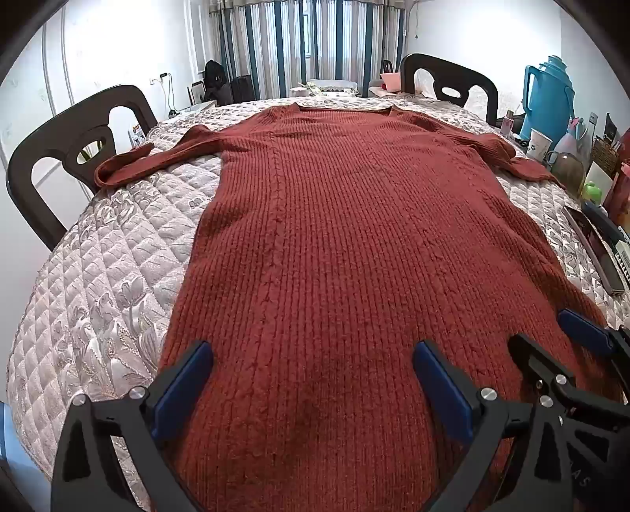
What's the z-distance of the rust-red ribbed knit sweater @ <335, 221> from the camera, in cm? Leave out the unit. 16.2
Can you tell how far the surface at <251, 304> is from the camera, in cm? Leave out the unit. 12.1
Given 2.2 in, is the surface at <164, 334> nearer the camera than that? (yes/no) no
